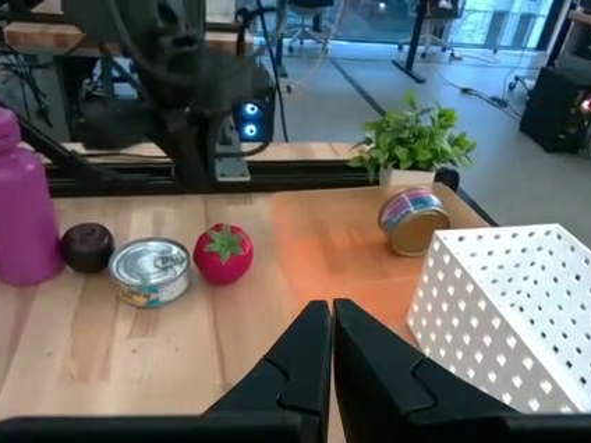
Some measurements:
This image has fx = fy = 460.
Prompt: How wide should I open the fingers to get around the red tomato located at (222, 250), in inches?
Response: 2.6

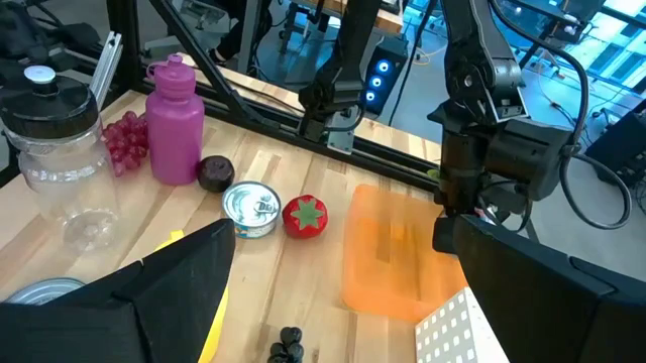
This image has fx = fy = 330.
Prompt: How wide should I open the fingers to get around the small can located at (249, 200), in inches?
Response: 3.1

